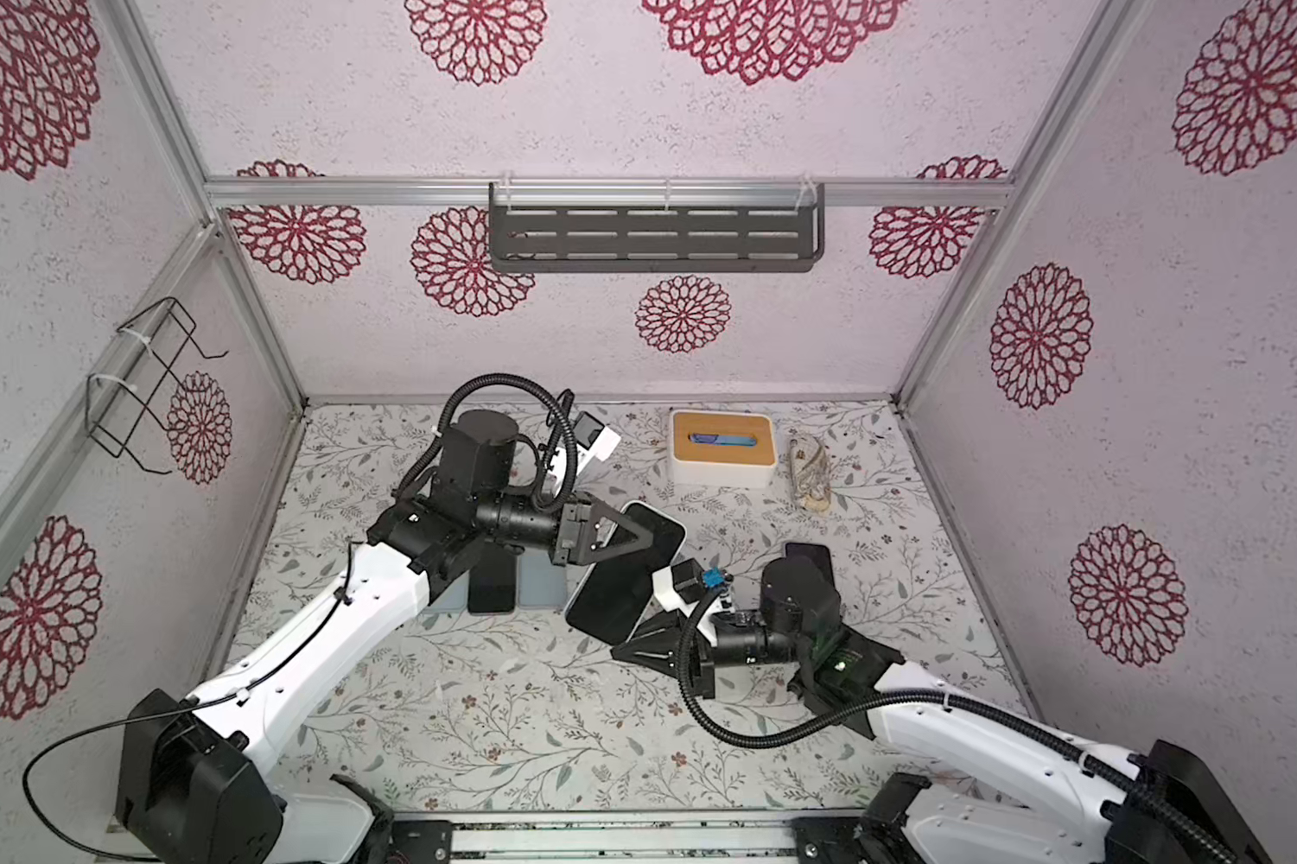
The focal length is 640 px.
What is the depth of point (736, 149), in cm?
91.5
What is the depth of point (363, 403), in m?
1.25
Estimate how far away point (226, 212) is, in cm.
97.6
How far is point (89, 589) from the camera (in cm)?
75.1
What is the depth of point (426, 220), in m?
1.00
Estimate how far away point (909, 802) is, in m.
0.66
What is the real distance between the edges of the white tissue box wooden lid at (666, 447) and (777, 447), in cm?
18.7
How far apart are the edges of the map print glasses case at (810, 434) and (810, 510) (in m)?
0.15
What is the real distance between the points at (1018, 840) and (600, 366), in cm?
91.0
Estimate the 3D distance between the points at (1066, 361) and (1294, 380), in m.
0.29
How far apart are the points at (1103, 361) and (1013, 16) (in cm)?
44.3
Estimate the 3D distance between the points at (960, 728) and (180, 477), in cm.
98.8
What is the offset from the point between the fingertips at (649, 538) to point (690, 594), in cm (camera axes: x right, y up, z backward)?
3.2, -4.5, 5.4
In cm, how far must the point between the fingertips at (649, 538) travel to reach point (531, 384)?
22.2
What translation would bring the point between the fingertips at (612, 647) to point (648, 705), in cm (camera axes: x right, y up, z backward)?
6.1, -13.4, -18.9
